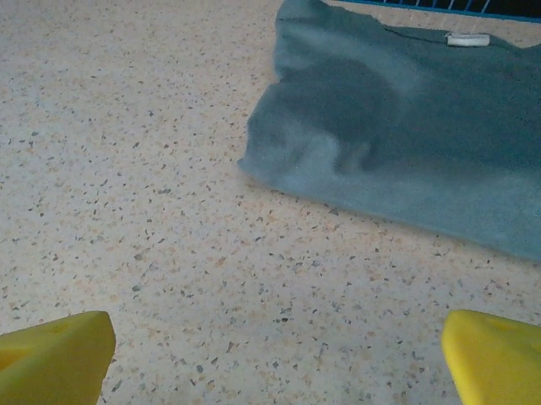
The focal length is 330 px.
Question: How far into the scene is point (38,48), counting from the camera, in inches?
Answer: Estimated at 11.2in.

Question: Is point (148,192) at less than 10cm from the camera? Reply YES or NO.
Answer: NO

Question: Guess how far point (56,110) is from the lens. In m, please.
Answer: The depth is 0.238m.

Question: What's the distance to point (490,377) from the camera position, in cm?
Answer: About 7.5cm.

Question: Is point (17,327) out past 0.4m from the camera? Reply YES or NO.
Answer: NO

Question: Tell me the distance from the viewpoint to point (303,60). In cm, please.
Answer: Maybe 21.7cm.

